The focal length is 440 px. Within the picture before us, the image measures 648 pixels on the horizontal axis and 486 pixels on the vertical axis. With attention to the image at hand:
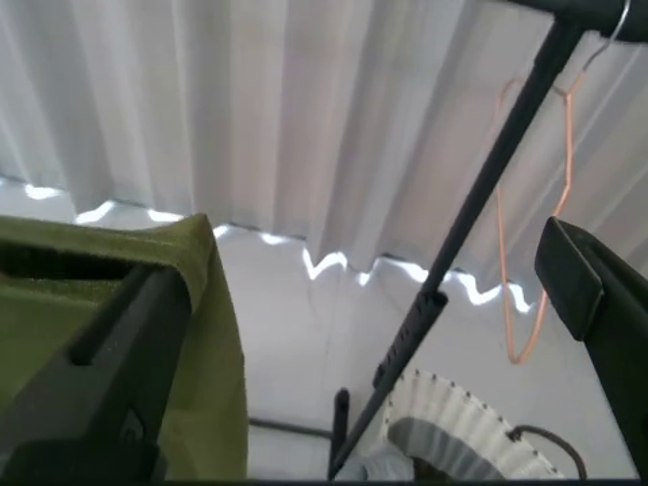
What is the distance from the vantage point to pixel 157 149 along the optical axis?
135.0cm

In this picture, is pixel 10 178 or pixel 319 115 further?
pixel 10 178

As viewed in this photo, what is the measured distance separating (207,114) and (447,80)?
656mm

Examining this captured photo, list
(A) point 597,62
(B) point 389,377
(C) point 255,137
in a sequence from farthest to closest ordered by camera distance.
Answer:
1. (C) point 255,137
2. (A) point 597,62
3. (B) point 389,377

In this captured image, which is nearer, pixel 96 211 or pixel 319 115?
pixel 319 115

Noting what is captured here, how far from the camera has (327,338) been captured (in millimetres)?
1352

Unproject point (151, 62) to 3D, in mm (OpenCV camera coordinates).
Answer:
(-447, -470, 1145)

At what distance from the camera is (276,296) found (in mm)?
1431

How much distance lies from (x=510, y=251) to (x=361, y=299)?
0.53m

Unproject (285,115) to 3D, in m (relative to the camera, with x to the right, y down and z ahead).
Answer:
(-0.105, -0.350, 1.201)

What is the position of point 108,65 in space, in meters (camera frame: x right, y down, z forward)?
(-0.570, -0.471, 1.167)

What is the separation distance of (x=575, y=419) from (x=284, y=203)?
3.705 ft

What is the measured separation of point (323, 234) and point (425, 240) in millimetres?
348

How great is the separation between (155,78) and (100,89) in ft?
0.60

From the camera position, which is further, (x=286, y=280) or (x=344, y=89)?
(x=286, y=280)

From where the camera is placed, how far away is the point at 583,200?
125.2 cm

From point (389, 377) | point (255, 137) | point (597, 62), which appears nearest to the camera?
point (389, 377)

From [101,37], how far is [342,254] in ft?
3.08

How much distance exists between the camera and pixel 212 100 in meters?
1.21

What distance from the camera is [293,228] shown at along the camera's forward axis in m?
1.51

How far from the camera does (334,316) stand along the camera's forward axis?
55.55 inches

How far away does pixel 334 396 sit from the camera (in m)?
1.22

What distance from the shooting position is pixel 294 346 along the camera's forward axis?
131.6cm
